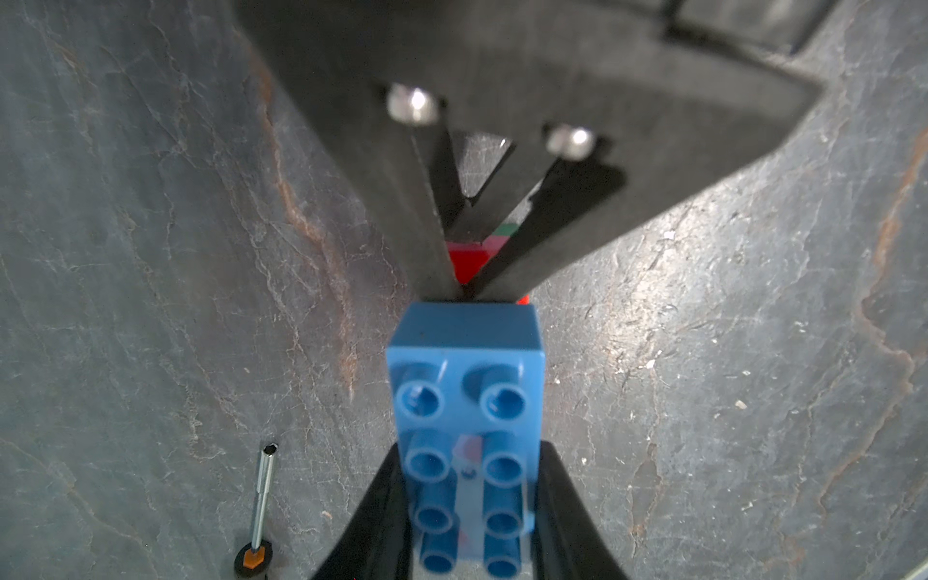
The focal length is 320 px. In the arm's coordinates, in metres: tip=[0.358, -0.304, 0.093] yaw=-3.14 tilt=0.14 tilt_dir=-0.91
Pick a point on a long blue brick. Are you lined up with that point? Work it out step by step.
Long blue brick: pixel (467, 342)
Spot straight below the gripper: (469, 466)
Gap right in the image ~ 0.001 m
Gap up in the image ~ 0.046 m
Image right, in the arm's axes = (cos(yaw), sin(yaw)) = (cos(-3.14), sin(-3.14)) = (-1.000, -0.002)
Image up, in the arm's axes = (-sin(yaw), cos(yaw)) = (0.002, -1.000)
Move = gap right * image right + gap up * image up = 0.001 * (-1.000, -0.002) + 0.046 * (0.002, -1.000) = (-0.001, -0.046) m
New position = tip + move = (0.358, -0.304) + (-0.001, -0.046) = (0.357, -0.350) m
Length of the move = sqrt((-0.001)**2 + (-0.046)**2) = 0.046 m
Lined up (within 0.02 m)? 0.046 >= 0.02, so no
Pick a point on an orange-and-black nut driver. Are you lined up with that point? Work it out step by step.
Orange-and-black nut driver: pixel (258, 512)
Spot straight below the gripper: (469, 466)
Gap right in the image ~ -0.157 m
Gap up in the image ~ -0.142 m
Image right, in the arm's axes = (cos(yaw), sin(yaw)) = (cos(-3.14), sin(-3.14)) = (-1.000, -0.002)
Image up, in the arm's axes = (-sin(yaw), cos(yaw)) = (0.002, -1.000)
Move = gap right * image right + gap up * image up = -0.157 * (-1.000, -0.002) + (-0.142) * (0.002, -1.000) = (0.157, 0.142) m
New position = tip + move = (0.358, -0.304) + (0.157, 0.142) = (0.515, -0.162) m
Length of the move = sqrt(0.157**2 + 0.142**2) = 0.212 m
Lined up (within 0.02 m)? 0.212 >= 0.02, so no
